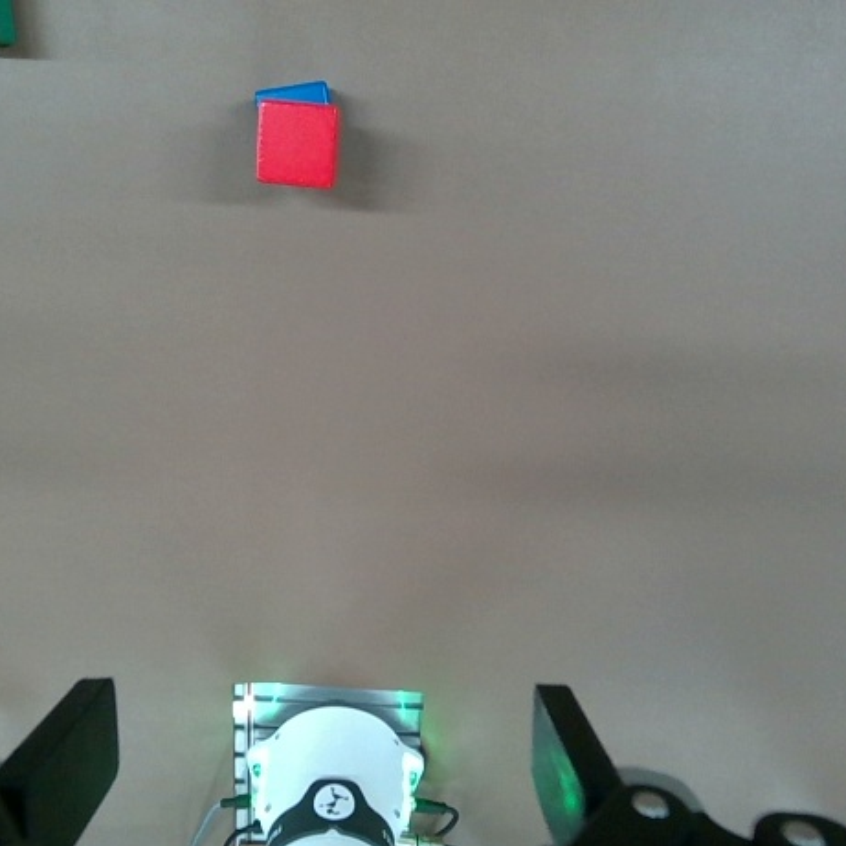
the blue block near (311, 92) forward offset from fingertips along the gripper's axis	35 cm
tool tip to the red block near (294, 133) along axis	31 cm
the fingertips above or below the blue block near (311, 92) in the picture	Below
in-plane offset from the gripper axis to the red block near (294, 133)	Left 4 cm, up 22 cm
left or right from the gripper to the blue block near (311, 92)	Left
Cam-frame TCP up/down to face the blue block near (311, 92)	Up
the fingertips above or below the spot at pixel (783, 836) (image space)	Above
